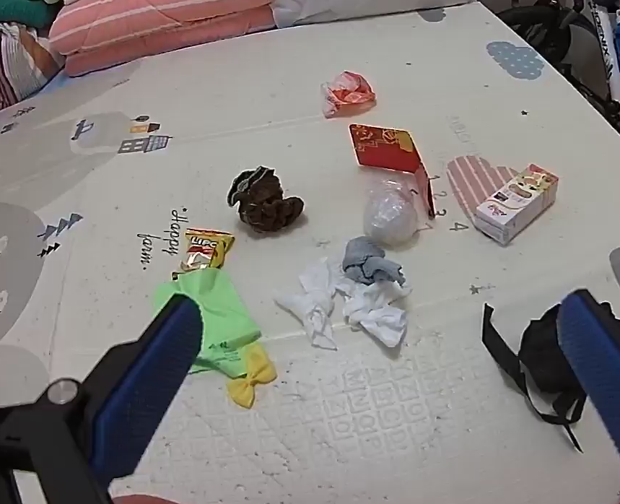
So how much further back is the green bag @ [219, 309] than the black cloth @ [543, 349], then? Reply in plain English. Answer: 0.148 m farther.
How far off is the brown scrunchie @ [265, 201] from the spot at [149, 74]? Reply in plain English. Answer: approx 0.573 m
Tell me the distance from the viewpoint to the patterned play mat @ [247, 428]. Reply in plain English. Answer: The camera is 0.439 m from the patterned play mat @ [247, 428].
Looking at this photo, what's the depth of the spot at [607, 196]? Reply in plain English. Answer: Around 0.520 m.
